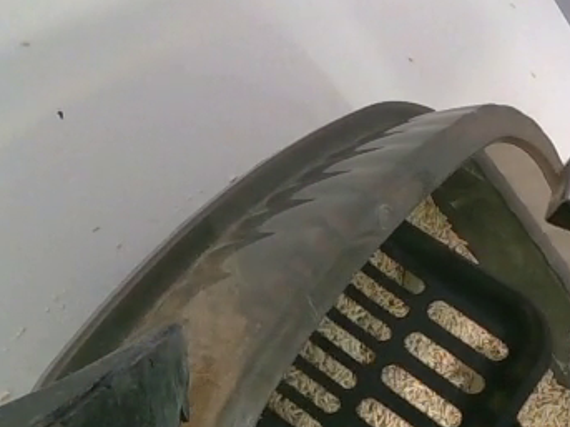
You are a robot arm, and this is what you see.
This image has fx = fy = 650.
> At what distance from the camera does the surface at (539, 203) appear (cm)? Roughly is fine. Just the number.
28
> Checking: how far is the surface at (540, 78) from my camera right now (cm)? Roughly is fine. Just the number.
48
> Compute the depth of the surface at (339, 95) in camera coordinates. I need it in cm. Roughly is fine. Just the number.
35
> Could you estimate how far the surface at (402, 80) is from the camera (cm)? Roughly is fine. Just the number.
39
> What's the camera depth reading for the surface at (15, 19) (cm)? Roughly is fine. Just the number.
27
